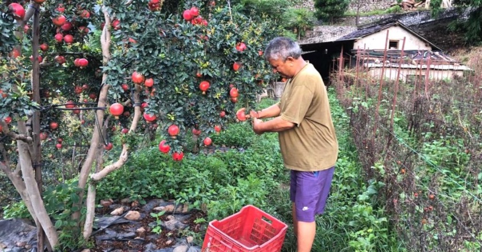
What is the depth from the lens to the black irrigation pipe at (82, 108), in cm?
240.8
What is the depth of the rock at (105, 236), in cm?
288.9
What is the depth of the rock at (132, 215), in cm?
321.5
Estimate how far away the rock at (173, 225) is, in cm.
311.5
